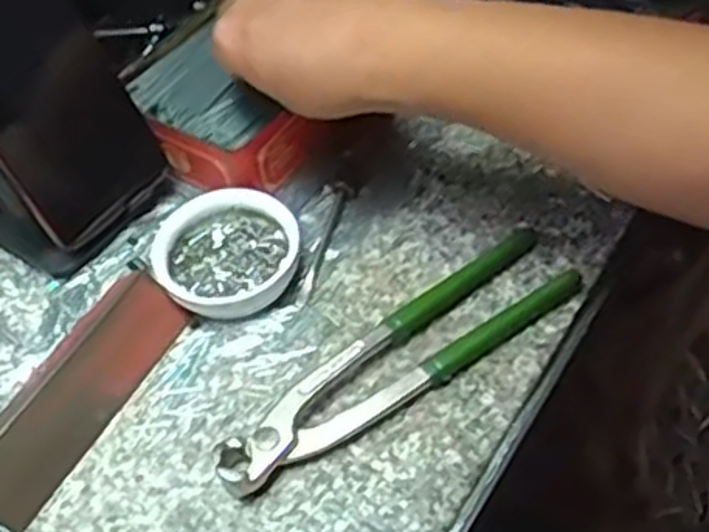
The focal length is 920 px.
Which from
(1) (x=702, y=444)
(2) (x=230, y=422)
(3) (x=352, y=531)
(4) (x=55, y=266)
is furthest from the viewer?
(1) (x=702, y=444)

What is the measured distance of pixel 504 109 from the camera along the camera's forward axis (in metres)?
0.390

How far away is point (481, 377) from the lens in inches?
17.51

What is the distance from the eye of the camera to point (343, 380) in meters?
0.449

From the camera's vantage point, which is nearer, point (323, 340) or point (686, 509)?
point (323, 340)

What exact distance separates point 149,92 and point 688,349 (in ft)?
2.168

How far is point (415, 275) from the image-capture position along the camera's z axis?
48.7cm

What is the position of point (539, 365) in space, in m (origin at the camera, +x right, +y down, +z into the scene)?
(0.091, 0.049, 0.446)

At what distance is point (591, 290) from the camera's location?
469 millimetres

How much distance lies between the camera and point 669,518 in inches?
38.68

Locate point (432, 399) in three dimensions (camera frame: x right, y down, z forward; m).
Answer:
(0.037, 0.064, 0.440)

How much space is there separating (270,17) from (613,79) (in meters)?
0.167

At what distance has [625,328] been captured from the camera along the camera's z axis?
95.3 centimetres

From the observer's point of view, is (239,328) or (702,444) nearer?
(239,328)

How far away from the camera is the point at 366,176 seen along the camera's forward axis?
531 millimetres

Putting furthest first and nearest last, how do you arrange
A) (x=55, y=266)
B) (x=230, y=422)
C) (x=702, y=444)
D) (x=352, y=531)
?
(x=702, y=444) → (x=55, y=266) → (x=230, y=422) → (x=352, y=531)

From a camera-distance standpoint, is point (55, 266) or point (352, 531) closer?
point (352, 531)

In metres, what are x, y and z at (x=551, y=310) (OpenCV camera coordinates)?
(0.101, 0.023, 0.465)

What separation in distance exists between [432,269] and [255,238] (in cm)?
9.6

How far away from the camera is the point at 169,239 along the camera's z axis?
1.602ft

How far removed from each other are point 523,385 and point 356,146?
178 millimetres

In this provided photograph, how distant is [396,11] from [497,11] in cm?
4.6

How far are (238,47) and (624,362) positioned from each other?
648mm
